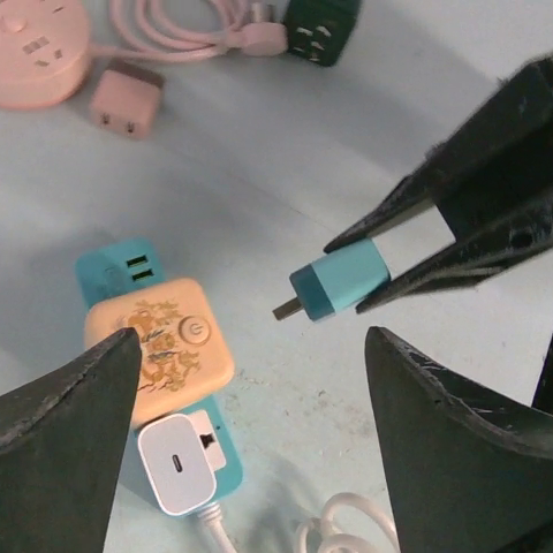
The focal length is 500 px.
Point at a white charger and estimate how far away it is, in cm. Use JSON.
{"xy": [180, 471], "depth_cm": 22.5}
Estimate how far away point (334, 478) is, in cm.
31.1
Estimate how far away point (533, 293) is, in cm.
39.9
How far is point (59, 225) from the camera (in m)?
0.326
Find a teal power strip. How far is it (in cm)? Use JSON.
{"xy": [119, 270], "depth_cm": 29.4}
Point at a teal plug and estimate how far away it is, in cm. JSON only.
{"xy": [333, 282], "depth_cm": 23.6}
